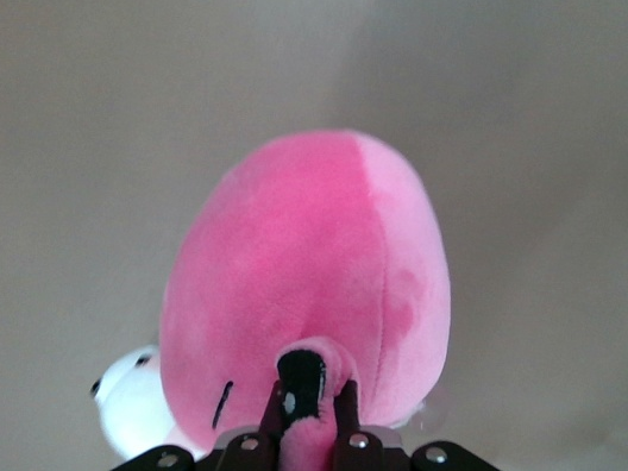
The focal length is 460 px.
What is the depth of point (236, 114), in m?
0.448
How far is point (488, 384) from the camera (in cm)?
57.5
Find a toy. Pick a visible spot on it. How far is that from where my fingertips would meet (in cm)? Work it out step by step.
Where the fingertips would meet: at (315, 405), depth ≈ 16.4 cm
Toy: at (312, 258), depth ≈ 19.5 cm
Ahead = object depth − fingertip depth = 19.5 − 16.4 = 3.1 cm
Right of the fingertips ≈ -0.3 cm
Down from the fingertips ≈ -5.1 cm
Distance = √(ahead² + right² + down²) = √(3.1² + (-0.3)² + (-5.1)²) = 6.0 cm
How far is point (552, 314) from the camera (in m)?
0.543
